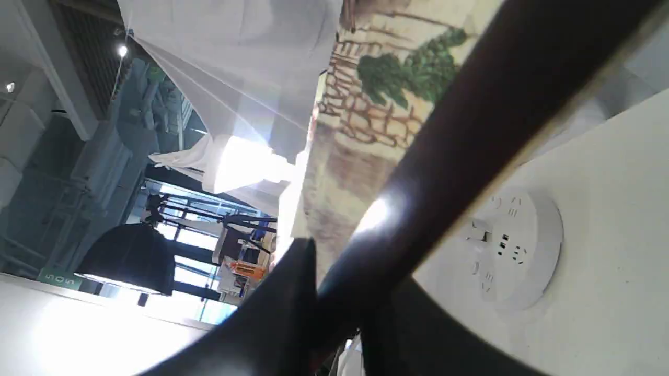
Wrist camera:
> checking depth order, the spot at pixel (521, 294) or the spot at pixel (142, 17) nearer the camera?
spot at pixel (521, 294)
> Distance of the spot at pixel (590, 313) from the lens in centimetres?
42.9
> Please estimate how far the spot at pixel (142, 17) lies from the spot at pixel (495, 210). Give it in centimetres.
176.2
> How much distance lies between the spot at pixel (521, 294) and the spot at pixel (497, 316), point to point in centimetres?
6.2
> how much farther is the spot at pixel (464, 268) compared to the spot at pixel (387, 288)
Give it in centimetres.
58.1
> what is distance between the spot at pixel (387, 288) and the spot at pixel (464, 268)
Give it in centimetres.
61.6
